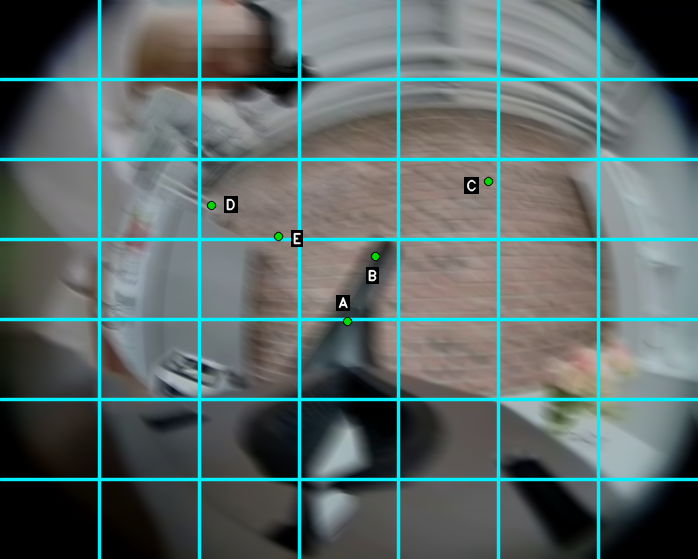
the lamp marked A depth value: 21 cm
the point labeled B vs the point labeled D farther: the point labeled D
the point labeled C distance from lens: 63 cm
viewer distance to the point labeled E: 93 cm
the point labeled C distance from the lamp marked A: 100 cm
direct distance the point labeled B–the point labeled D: 159 cm
